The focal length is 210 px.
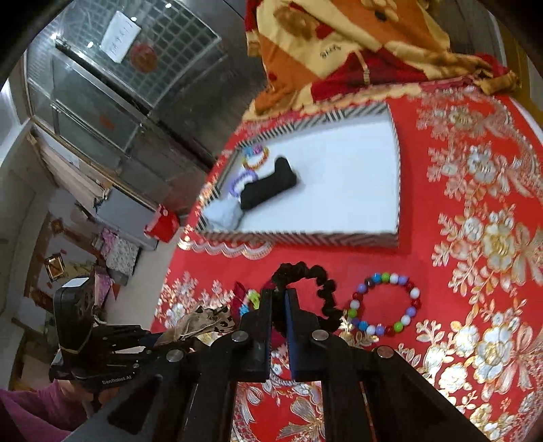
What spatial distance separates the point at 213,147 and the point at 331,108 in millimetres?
963

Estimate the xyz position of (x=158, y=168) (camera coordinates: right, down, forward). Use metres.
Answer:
(-0.972, -0.613, 1.502)

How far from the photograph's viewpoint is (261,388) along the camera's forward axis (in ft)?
0.676

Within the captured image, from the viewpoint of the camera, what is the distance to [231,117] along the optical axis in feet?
2.899

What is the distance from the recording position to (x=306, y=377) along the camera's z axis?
6.5 centimetres

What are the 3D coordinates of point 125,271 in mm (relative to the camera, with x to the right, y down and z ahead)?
(-2426, 488, 2760)

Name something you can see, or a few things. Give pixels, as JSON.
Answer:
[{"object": "paper notice", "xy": [120, 35]}, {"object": "glass-fronted cabinet", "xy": [112, 102]}]

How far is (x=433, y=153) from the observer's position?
7.98 inches

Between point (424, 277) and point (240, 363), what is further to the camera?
point (424, 277)

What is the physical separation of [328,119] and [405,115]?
0.139m

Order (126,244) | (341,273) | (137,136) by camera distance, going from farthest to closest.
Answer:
(126,244) → (137,136) → (341,273)

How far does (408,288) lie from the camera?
16.7cm

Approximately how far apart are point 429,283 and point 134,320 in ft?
10.017

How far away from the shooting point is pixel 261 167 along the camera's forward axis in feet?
1.294

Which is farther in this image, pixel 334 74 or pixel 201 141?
pixel 201 141

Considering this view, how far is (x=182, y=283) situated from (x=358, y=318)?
13.25 inches

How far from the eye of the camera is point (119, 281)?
112.73 inches

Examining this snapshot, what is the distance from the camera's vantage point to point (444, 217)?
171 mm
